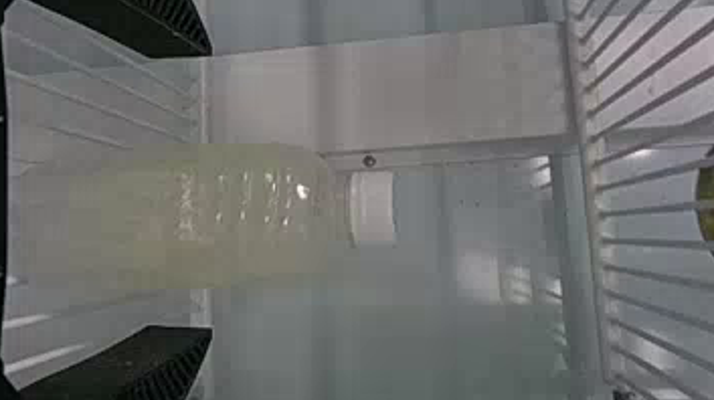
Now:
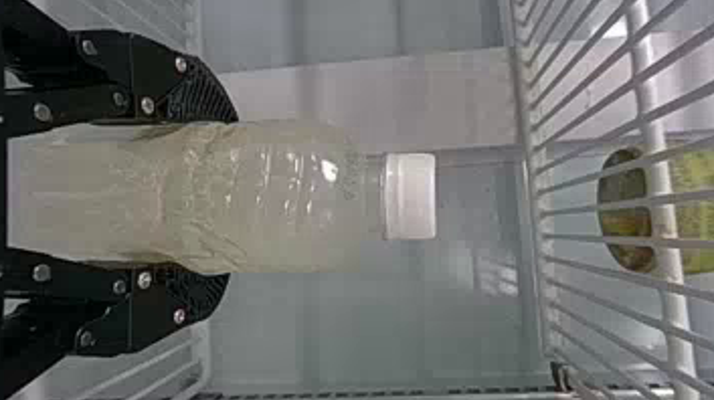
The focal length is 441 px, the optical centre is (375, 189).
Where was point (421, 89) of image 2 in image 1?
[456, 71]
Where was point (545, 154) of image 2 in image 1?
[603, 145]
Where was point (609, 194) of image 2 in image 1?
[713, 189]
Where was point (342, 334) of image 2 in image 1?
[363, 352]
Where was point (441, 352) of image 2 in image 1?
[478, 375]
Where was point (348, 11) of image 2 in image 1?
out of view
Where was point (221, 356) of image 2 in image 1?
[225, 375]
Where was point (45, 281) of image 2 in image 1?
on the gripper
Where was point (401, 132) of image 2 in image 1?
[432, 120]
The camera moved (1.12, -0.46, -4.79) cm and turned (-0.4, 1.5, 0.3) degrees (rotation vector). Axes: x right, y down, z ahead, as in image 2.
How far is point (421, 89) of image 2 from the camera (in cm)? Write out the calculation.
Match in image 1: (456, 71)
Lens distortion: small
Without the rotation = (456, 71) rotated by (0.4, -1.5, -0.3) degrees = (444, 68)
Parallax in x = 444 − 421 = 23 px
Pixels from centre = 444 − 375 = 69 px
Depth = (focal length × move right − pixels from centre × move ahead) / parallax = (441 × 1.12 − 69 × (-4.79)) / 23 = (493.92 − (-330.51)) / 23 = 824.43 / 23 = 35.8 cm
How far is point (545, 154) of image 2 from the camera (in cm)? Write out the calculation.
Match in image 1: (603, 145)
Lens distortion: small
Without the rotation = (603, 145) rotated by (0.4, -1.5, -0.3) degrees = (588, 141)
Parallax in x = 588 − 545 = 43 px
Pixels from centre = 588 − 375 = 213 px
Depth = (focal length × move right − pixels from centre × move ahead) / parallax = (441 × 1.12 − 213 × (-4.79)) / 43 = (493.92 − (-1020.27)) / 43 = 1514.19 / 43 = 35.2 cm
